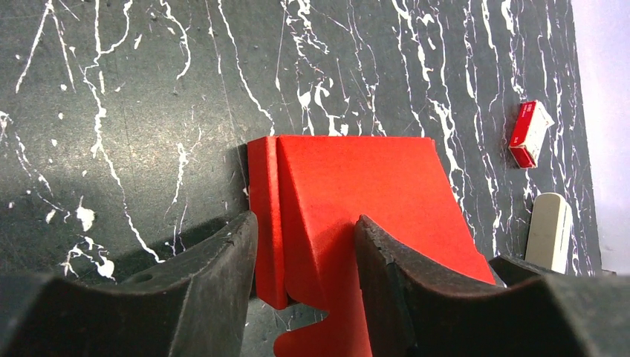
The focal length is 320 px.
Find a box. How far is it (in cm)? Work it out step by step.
Position in the image: (534, 120)
Endpoints: (521, 167), (541, 103)
Size in the image = √((541 − 521)² + (167 − 103)²) = 67 px
Actual size ≈ 7.8 cm
Distance from the camera = focal length × actual size ÷ size in the image = 320 × 7.8 ÷ 67 = 37.3 cm
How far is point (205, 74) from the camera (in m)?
0.156
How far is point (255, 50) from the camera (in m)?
0.172
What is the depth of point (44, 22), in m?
0.121
